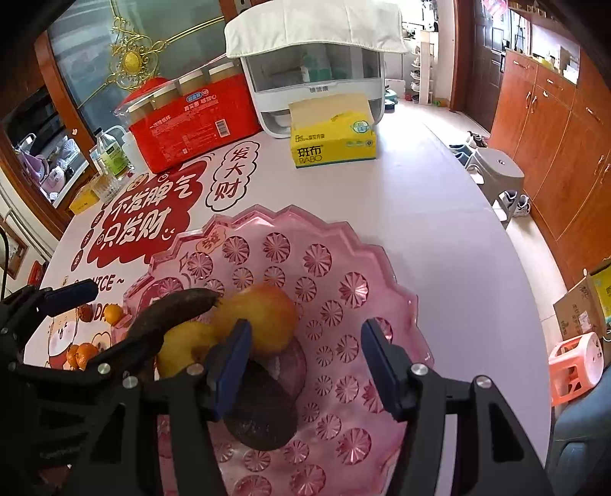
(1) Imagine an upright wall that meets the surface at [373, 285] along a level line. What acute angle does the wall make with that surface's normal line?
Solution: 48°.
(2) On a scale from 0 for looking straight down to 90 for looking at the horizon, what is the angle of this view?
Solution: 37°.
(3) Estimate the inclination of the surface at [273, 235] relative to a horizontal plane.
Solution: 49°.
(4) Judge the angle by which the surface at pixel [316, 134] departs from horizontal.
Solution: 20°.
